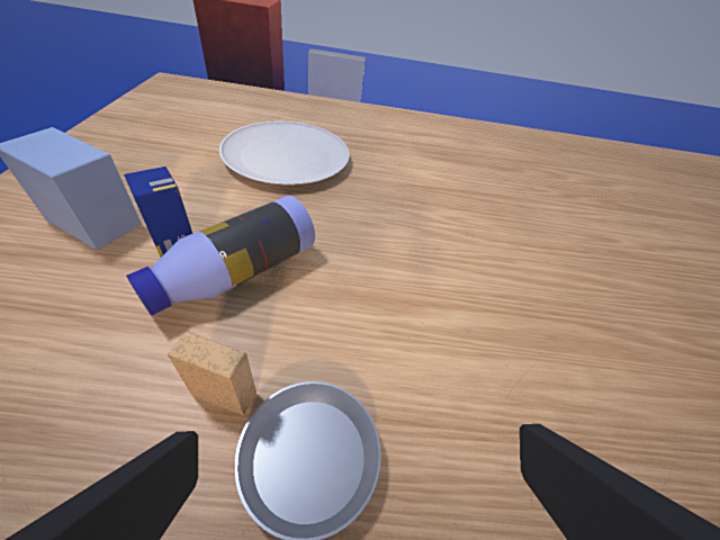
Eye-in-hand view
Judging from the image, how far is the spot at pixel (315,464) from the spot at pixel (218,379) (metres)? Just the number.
0.070
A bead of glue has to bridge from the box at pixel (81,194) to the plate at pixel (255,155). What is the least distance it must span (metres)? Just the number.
0.102
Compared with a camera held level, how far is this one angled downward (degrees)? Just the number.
46
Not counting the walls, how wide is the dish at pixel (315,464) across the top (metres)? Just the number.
0.072
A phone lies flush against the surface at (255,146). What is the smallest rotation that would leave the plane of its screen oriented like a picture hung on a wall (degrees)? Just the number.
89
